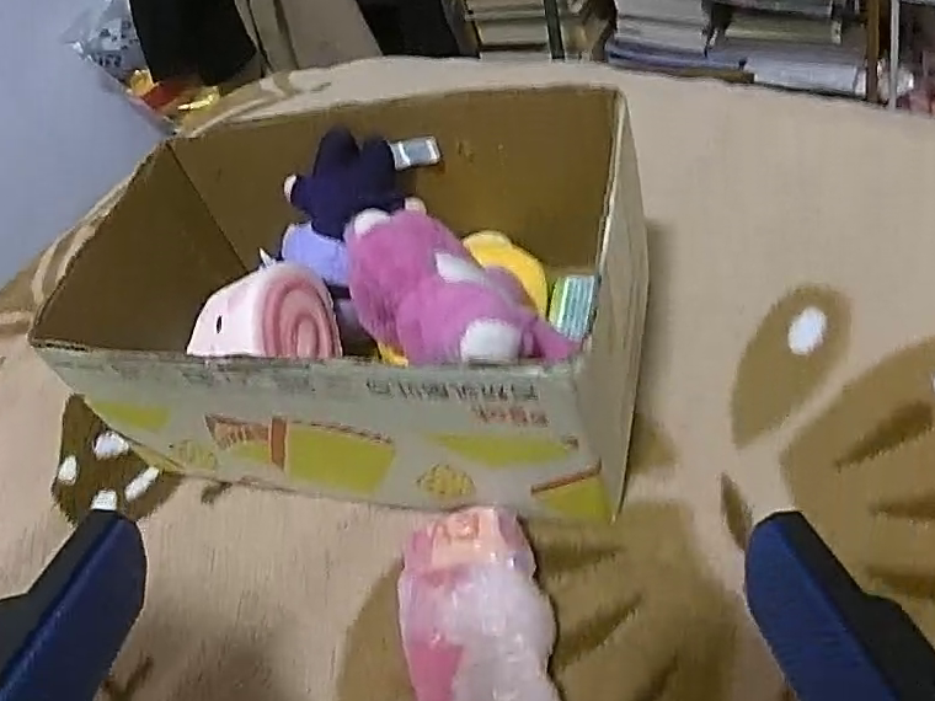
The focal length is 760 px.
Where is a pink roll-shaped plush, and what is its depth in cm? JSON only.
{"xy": [272, 326], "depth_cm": 31.2}
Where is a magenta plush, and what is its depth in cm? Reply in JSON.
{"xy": [426, 299], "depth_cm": 25.8}
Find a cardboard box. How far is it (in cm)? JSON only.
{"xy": [325, 435], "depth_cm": 28.8}
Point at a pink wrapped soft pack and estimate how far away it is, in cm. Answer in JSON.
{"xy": [485, 669], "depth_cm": 24.5}
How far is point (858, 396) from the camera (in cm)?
29.5
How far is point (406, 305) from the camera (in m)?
0.266
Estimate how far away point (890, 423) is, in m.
0.280
